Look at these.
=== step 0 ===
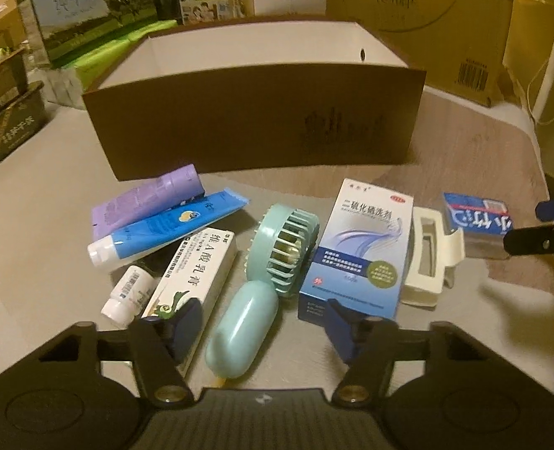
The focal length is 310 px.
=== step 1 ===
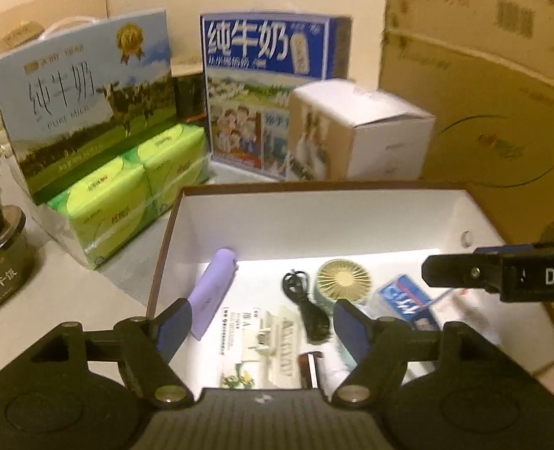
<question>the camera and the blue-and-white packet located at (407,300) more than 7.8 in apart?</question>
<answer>yes</answer>
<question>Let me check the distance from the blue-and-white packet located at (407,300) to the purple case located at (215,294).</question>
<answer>approx. 8.1 in</answer>
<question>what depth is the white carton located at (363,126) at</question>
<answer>approx. 11.3 in</answer>
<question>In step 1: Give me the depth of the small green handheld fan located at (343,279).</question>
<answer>approx. 12.8 in</answer>
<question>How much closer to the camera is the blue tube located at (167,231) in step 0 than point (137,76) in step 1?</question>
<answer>5.5 in</answer>
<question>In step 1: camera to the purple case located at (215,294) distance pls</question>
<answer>approx. 12.6 in</answer>
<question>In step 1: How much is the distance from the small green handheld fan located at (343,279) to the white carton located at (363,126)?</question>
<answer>approx. 6.2 in</answer>
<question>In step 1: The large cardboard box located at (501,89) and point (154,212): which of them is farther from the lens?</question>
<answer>point (154,212)</answer>
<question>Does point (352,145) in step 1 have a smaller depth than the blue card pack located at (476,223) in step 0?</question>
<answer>no</answer>
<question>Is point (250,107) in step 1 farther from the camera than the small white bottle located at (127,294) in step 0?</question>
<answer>yes</answer>
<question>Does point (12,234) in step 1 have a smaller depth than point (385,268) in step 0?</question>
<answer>no</answer>
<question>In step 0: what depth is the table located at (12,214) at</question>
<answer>approx. 12.0 in</answer>
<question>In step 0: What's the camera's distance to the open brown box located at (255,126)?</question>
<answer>approx. 11.5 in</answer>
